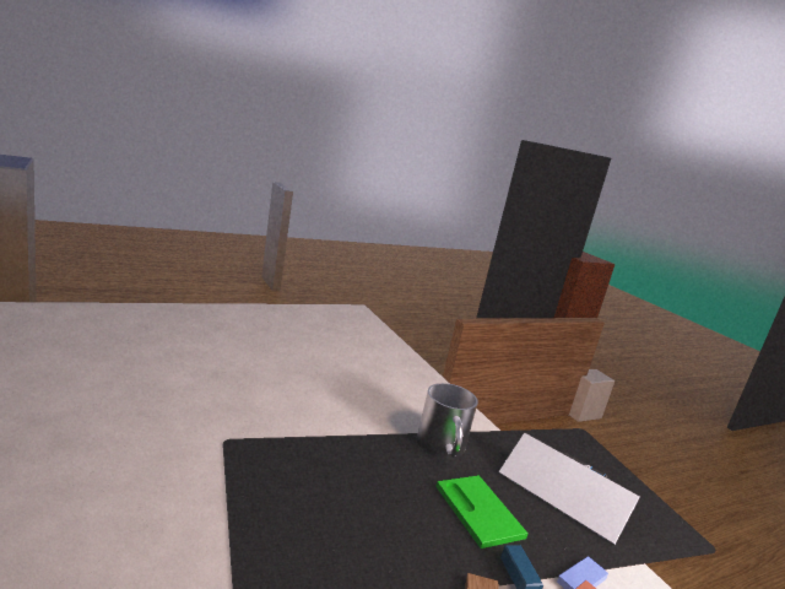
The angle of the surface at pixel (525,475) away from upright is 49 degrees.
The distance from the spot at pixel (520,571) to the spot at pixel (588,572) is 9 cm.
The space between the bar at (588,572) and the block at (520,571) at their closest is 3 cm.
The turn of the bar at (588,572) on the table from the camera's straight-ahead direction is 49 degrees.
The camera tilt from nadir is 72 degrees.
